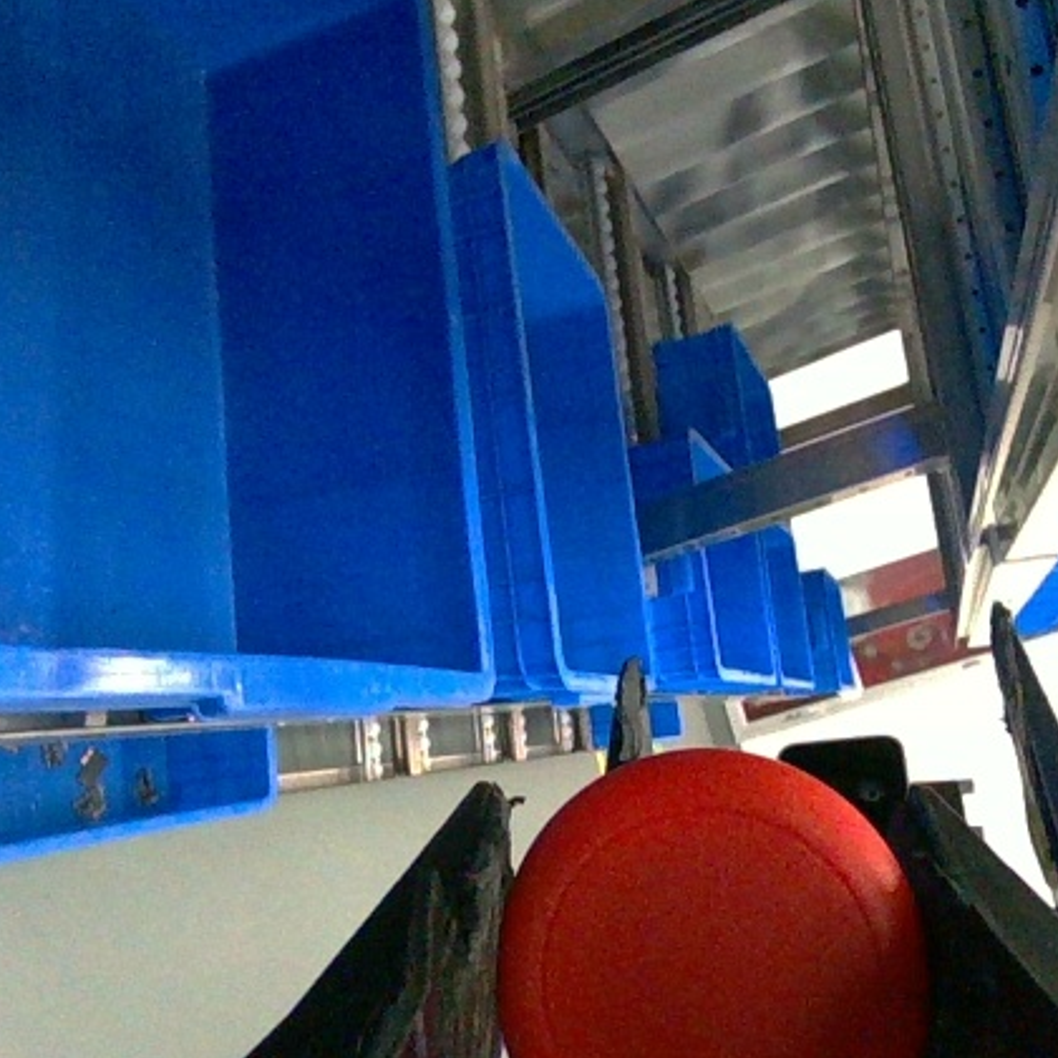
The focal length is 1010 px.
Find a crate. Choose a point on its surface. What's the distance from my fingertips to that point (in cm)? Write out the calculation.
Where the fingertips would meet: pixel (690, 806), depth ≈ 10.2 cm
Crate: pixel (545, 295), depth ≈ 99.1 cm
Forward = object depth - fingertip depth = 99.1 - 10.2 = 88.9 cm
Right of the fingertips ≈ -6.6 cm
Down from the fingertips ≈ -31.6 cm
Total distance = √(forward² + right² + down²) = √(88.9² + (-6.6)² + (-31.6)²) = 94.6 cm
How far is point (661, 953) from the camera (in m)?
0.084
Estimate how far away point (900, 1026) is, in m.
0.082
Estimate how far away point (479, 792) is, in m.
0.094
